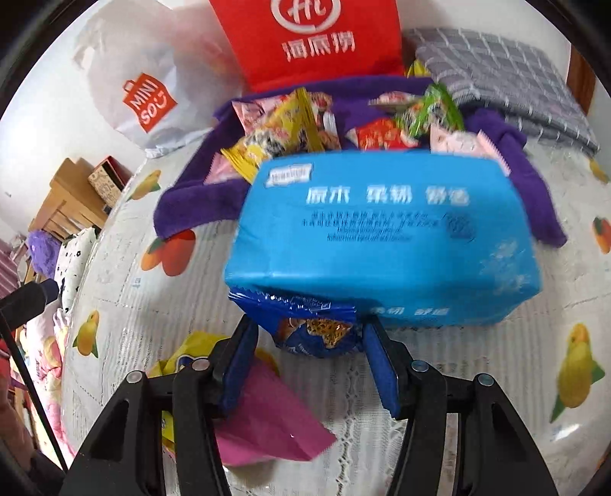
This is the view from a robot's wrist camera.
Q: Quick one: the spot at pixel 208,192 or the spot at pixel 297,366, which is farther out from the camera?
A: the spot at pixel 208,192
Q: Distance of the spot at pixel 299,108 from the lens?
A: 16.3 cm
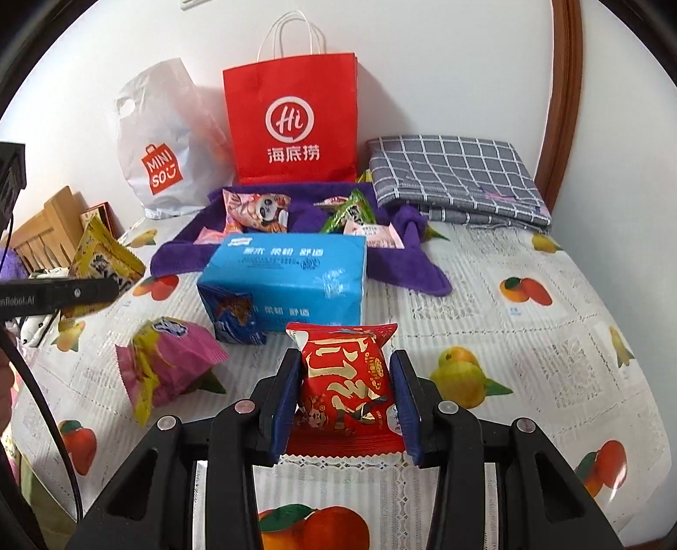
Q: Quick one: the spot at pixel 526,349 or the spot at pixel 542,380, which is farther out from the camera?
A: the spot at pixel 526,349
Q: Distance of the spot at pixel 436,143 from the lens?
A: 48.2 cm
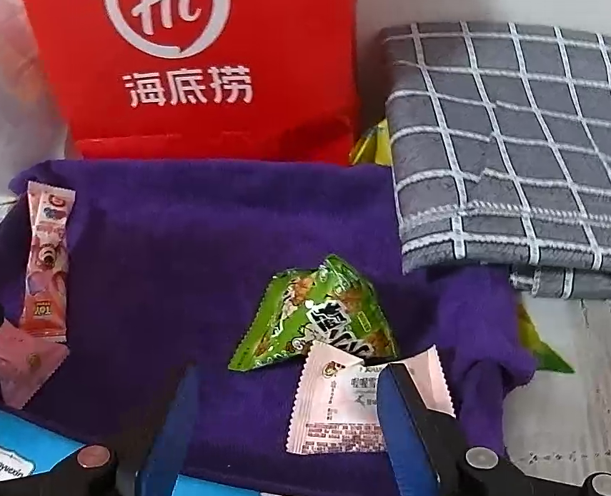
Q: Quick one: the spot at pixel 205,389 or the spot at pixel 505,46, which is farther out from the camera?
A: the spot at pixel 505,46
Q: Distance of the spot at pixel 65,360 from the lens?
A: 22.7 cm
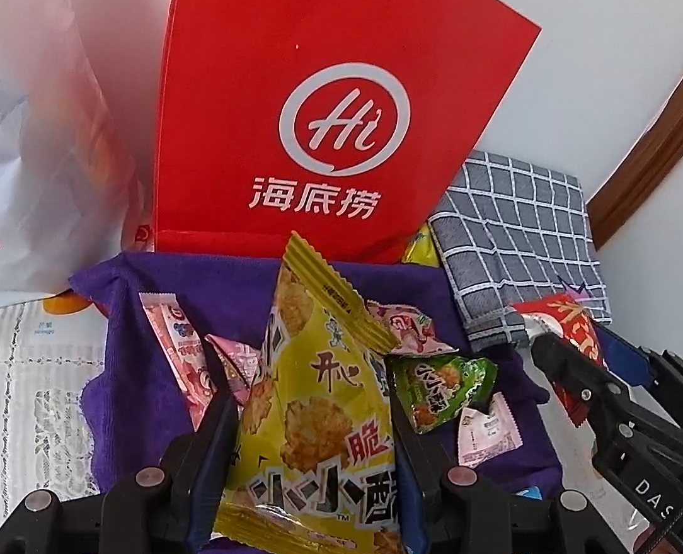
Q: Quick one: the spot at pixel 70,149 or the spot at pixel 205,297, which is farther out from the camera?
A: the spot at pixel 205,297
Q: Distance of the spot at pixel 224,319 from the lens?
A: 27.7 cm
